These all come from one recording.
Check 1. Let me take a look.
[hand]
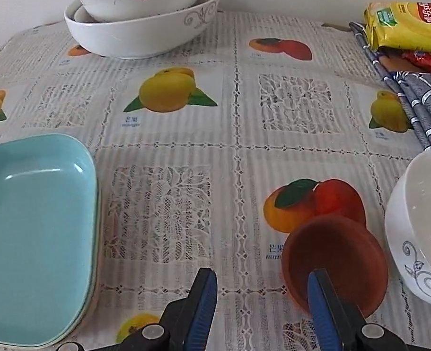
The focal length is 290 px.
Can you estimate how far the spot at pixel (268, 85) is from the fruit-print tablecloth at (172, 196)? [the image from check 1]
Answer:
Roughly 0.161 m.
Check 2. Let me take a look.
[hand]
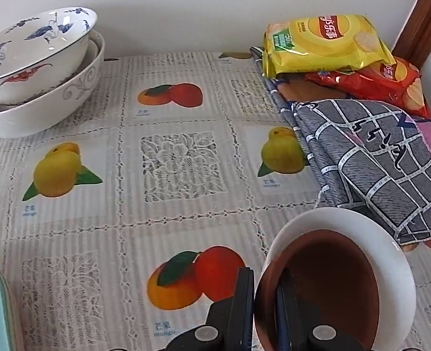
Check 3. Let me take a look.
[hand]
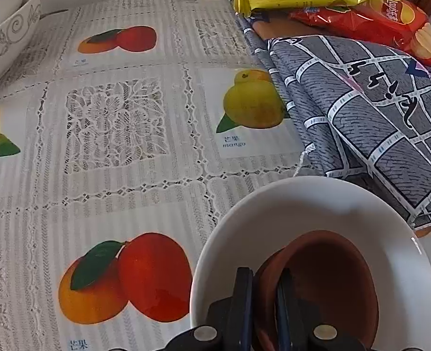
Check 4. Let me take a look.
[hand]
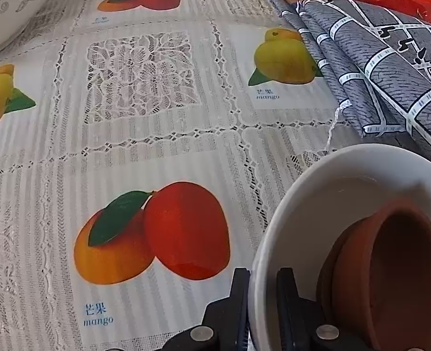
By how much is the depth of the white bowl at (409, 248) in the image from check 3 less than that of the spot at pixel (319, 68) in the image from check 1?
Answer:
0.208 m.
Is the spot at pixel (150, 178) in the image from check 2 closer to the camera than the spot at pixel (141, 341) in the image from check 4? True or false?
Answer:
False.
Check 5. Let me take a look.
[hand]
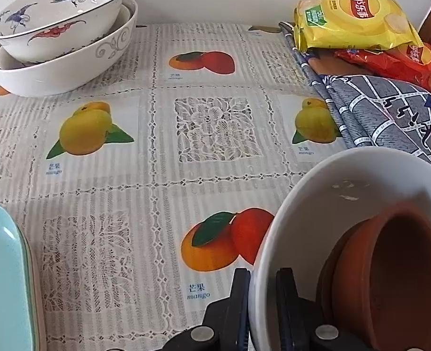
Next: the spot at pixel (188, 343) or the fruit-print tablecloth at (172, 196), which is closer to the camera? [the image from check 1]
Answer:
The spot at pixel (188, 343).
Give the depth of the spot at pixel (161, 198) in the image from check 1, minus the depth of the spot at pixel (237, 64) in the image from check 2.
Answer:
-0.222 m.
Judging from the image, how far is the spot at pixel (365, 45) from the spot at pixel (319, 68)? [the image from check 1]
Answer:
Roughly 0.130 m.
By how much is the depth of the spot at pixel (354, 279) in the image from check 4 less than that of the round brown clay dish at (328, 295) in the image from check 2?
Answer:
0.049 m.
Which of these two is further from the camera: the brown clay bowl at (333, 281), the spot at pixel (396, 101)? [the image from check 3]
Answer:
The spot at pixel (396, 101).
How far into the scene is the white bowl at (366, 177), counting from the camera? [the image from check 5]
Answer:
Roughly 0.113 m.
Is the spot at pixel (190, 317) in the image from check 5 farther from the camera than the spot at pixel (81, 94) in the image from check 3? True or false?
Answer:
False.
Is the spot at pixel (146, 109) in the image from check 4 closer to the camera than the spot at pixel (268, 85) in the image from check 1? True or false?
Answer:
True.
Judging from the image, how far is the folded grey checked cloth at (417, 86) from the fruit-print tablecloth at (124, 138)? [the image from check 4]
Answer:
Roughly 0.183 m.
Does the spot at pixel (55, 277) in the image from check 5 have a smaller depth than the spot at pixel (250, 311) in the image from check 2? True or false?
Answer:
False.
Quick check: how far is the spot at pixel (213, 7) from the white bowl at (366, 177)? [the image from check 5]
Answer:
Roughly 0.415 m.
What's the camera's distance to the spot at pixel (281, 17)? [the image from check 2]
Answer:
Roughly 0.442 m.
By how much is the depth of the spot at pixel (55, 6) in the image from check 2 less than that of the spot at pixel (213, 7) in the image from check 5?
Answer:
0.080 m.
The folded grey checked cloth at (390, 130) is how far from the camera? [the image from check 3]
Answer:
Roughly 0.160 m.
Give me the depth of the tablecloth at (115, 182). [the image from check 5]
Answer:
Roughly 0.246 m.
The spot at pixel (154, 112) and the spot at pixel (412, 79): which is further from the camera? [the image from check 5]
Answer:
The spot at pixel (412, 79).
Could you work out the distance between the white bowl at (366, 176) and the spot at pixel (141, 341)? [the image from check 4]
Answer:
Roughly 0.130 m.
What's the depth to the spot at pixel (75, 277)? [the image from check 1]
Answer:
Roughly 0.172 m.
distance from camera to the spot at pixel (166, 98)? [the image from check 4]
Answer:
Roughly 0.191 m.
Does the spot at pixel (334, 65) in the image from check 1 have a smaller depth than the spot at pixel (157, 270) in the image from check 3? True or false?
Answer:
False.
